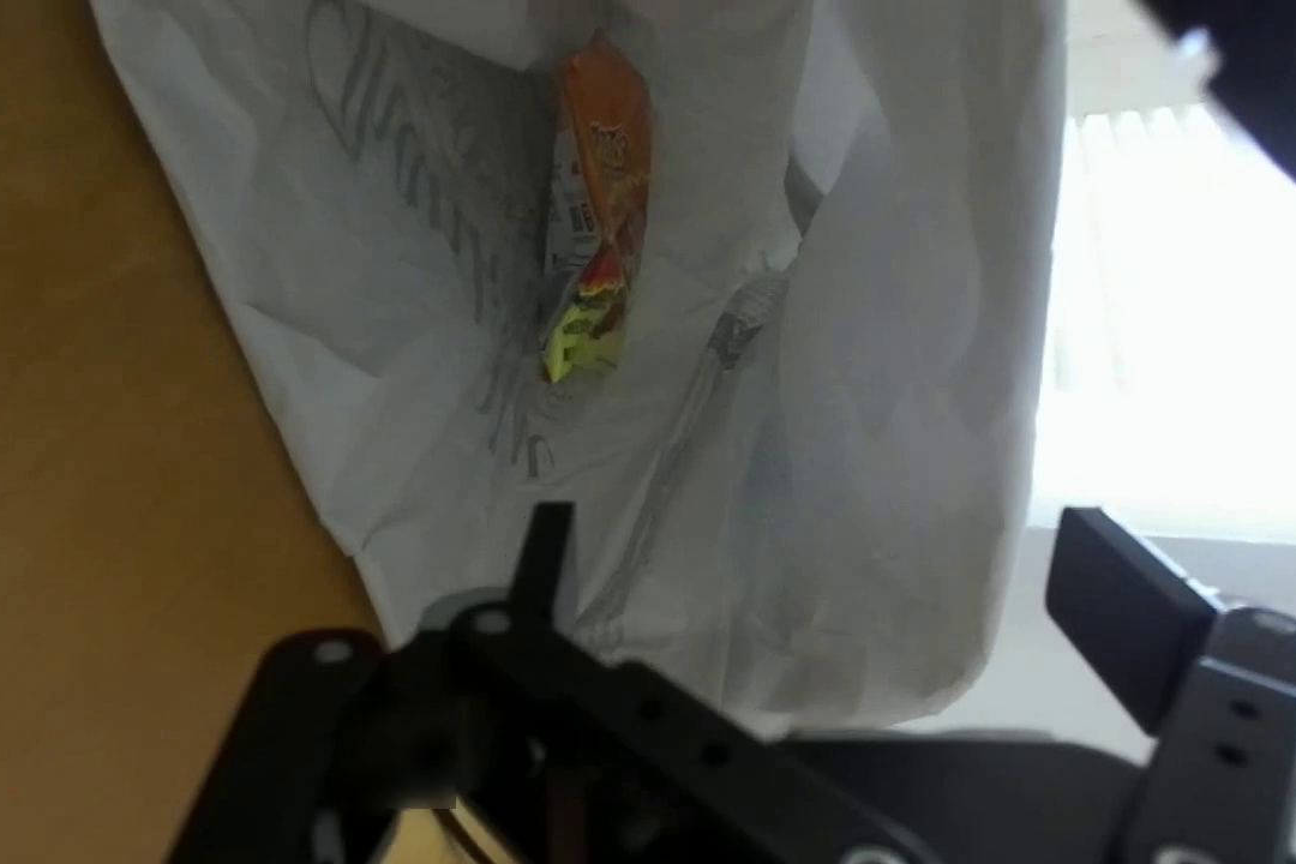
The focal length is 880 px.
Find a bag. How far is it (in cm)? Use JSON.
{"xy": [787, 463], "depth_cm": 34.7}
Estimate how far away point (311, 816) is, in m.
0.081
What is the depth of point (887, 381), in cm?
31.6
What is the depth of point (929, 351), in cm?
30.0
